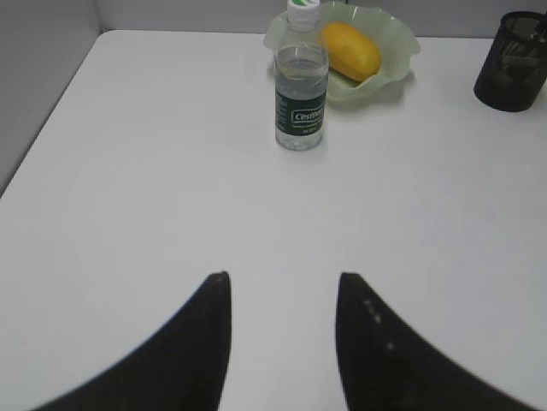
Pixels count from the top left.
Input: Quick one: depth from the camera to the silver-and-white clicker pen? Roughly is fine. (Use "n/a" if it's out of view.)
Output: n/a
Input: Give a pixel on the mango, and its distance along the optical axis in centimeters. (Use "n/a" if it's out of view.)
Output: column 349, row 50, 58cm
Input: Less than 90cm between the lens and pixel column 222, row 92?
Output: Yes.
